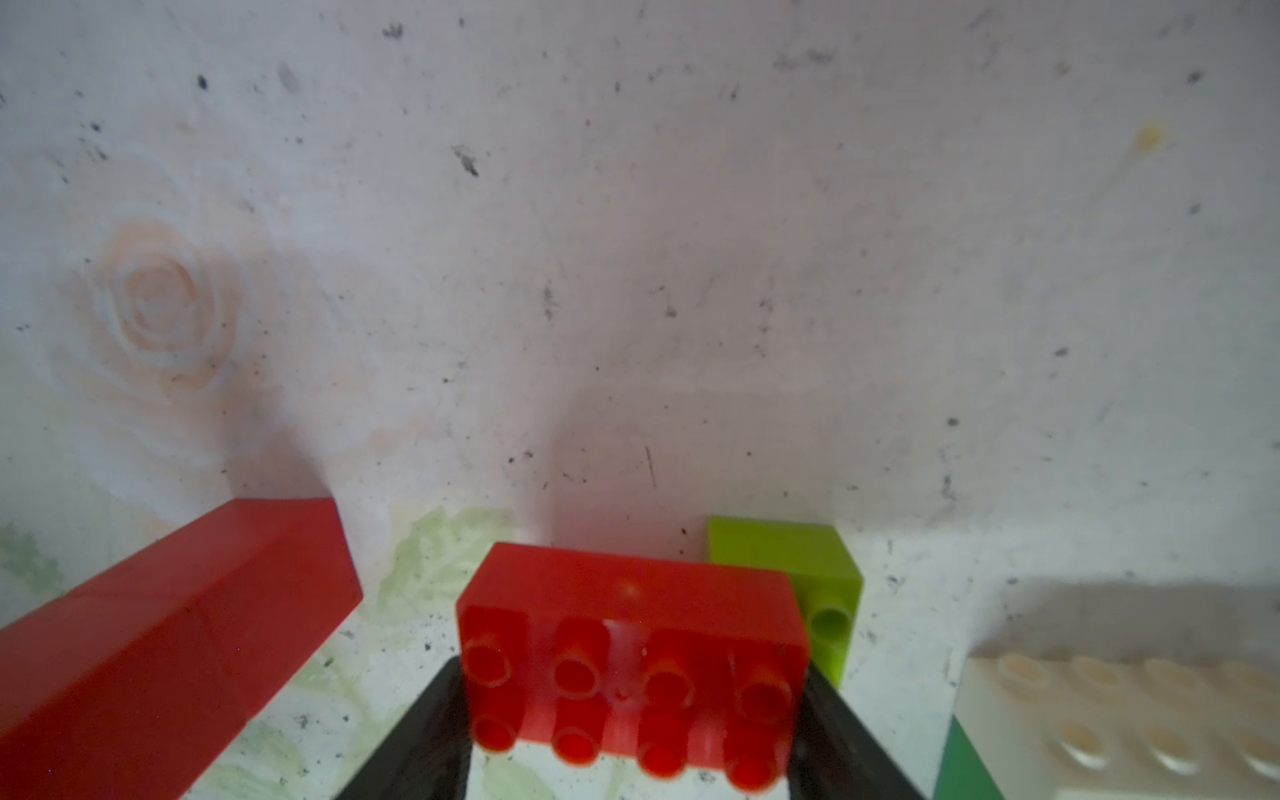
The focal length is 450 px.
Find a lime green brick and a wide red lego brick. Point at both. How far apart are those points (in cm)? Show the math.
Lime green brick: pixel (793, 548), depth ≈ 9.6 cm
Wide red lego brick: pixel (647, 659), depth ≈ 7.9 cm
Gap in the image plane ≈ 3.5 cm
Depth gap = 9.6 − 7.9 = 1.7 cm
Straight-line distance = √(gap in the image plane² + depth gap²) = √(3.5² + 1.7²) = 3.9 cm
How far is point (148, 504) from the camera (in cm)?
11.9
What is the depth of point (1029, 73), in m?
0.072
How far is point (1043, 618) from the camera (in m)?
0.104
